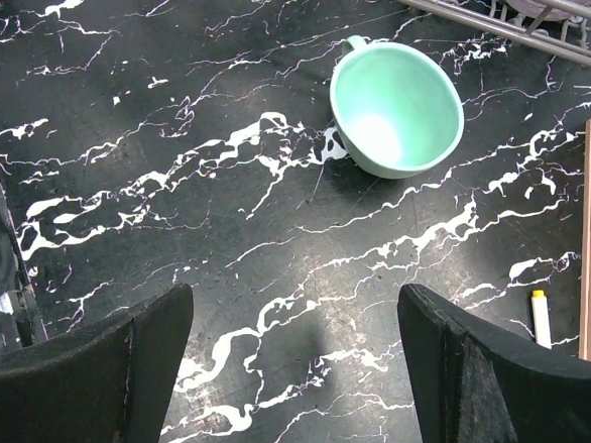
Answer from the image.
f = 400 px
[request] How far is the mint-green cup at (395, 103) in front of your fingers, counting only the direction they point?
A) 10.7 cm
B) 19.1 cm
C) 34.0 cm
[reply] B
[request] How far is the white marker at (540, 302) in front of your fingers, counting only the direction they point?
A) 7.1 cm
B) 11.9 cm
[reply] A
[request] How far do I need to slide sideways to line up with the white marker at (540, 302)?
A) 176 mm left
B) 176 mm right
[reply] B
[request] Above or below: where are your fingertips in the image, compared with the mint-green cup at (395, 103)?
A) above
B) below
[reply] B
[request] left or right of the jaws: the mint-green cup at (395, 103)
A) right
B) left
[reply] A
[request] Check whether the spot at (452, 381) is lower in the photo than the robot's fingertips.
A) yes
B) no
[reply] A
